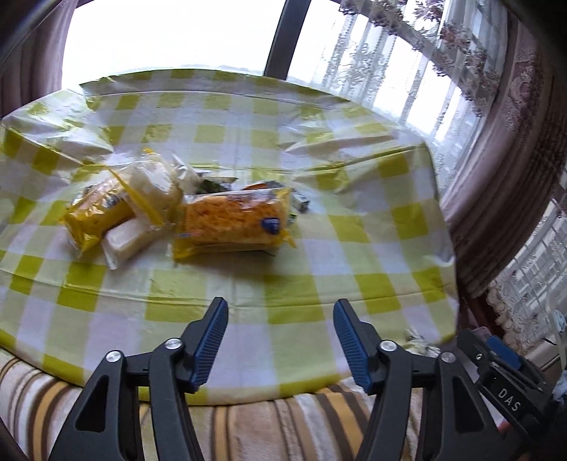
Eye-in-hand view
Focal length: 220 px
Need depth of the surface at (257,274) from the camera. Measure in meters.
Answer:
The z-distance from the camera to the surface at (257,274) is 0.224 meters.
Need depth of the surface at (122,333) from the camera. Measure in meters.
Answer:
The z-distance from the camera to the surface at (122,333) is 0.142 meters.
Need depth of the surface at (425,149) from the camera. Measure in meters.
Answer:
The z-distance from the camera to the surface at (425,149) is 0.311 meters.
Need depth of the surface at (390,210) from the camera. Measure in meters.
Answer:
The z-distance from the camera to the surface at (390,210) is 0.330 meters.
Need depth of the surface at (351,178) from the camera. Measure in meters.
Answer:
The z-distance from the camera to the surface at (351,178) is 0.355 meters.
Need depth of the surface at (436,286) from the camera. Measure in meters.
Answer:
The z-distance from the camera to the surface at (436,286) is 0.276 meters.
